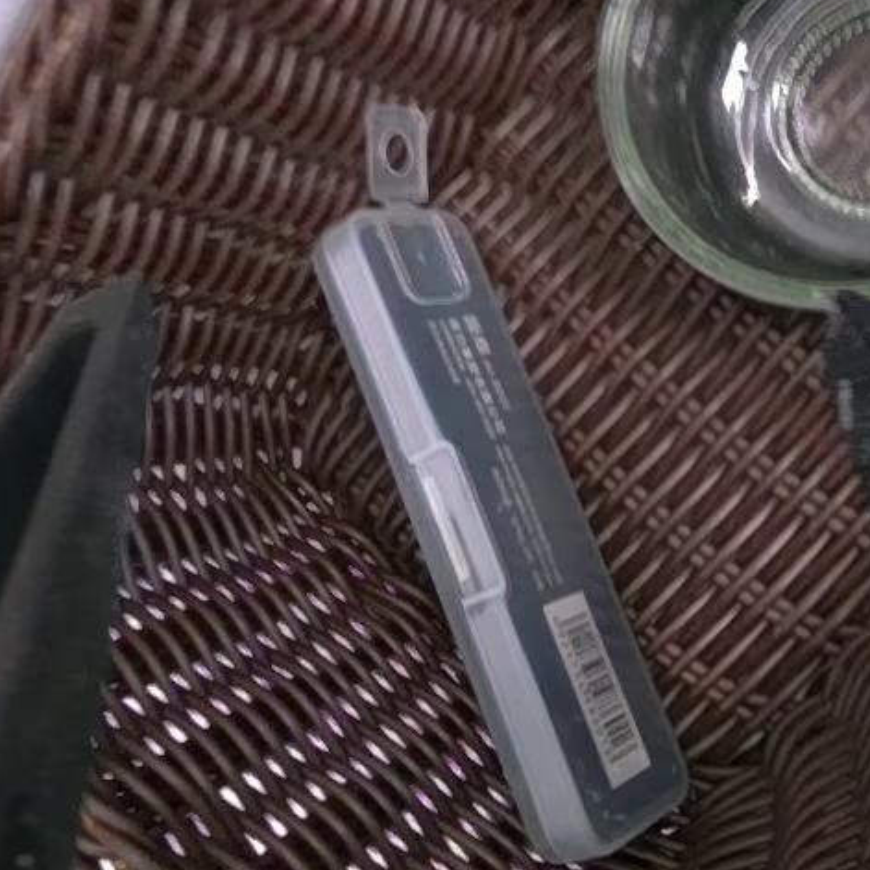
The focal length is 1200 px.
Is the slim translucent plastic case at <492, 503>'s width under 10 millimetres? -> No.
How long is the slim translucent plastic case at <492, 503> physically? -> 130 millimetres.
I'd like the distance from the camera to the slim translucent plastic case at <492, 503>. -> 224 millimetres.
